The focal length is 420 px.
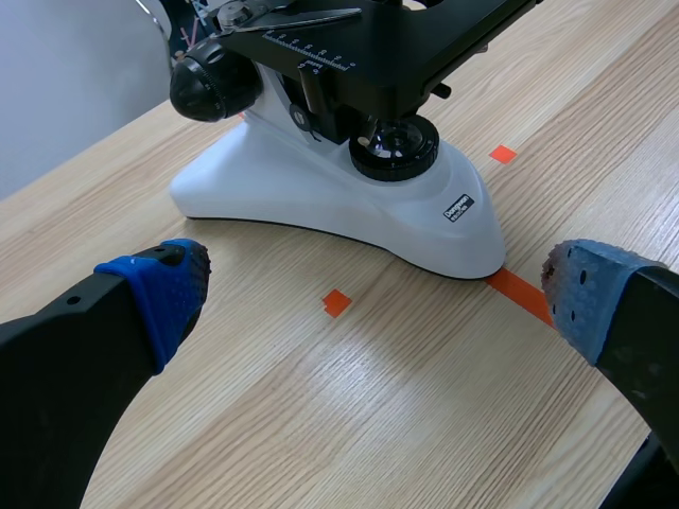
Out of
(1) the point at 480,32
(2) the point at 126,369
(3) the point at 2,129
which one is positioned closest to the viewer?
(2) the point at 126,369

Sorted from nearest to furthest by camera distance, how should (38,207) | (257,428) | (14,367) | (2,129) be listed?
(14,367) < (257,428) < (38,207) < (2,129)

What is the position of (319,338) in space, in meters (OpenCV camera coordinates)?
(-0.018, 0.058, 0.316)

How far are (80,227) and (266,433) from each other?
12.12 inches

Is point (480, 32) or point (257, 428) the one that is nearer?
point (480, 32)

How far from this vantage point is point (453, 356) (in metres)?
0.29

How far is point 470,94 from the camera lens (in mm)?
451

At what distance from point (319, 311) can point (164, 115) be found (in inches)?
14.30

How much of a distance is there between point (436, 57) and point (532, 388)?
210 mm

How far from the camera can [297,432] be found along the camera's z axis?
279 mm

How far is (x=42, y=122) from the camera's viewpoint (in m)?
1.26

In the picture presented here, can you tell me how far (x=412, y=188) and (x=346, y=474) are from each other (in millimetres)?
194

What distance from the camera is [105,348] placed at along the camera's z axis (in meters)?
0.08

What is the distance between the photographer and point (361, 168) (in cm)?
30.0

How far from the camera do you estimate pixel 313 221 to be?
13.65 inches

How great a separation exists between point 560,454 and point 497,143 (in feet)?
0.91

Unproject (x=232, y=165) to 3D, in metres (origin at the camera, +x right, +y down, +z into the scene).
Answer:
(-0.096, -0.084, 0.362)

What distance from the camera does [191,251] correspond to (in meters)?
0.10

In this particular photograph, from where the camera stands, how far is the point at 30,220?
0.45m

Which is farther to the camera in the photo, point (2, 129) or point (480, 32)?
point (2, 129)

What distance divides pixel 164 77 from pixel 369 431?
1533 mm

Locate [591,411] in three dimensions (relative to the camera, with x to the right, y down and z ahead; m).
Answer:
(0.155, 0.094, 0.257)

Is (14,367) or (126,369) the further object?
(126,369)
